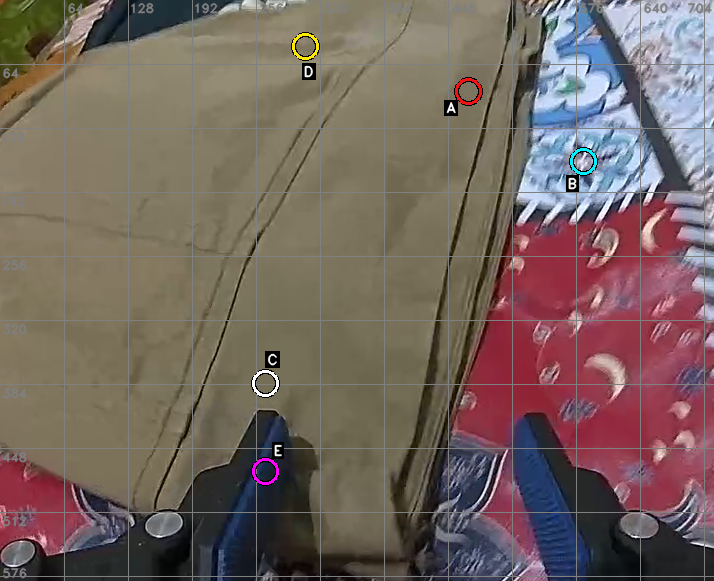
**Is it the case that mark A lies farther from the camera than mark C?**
Yes.

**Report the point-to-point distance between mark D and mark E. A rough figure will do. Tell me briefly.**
Around 9 inches, point to point.

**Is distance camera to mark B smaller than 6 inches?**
No.

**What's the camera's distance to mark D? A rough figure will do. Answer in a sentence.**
It's about 10 inches away.

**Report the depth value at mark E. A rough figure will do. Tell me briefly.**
Approximately 4 inches.

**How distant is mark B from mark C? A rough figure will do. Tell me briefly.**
Around 6 inches, point to point.

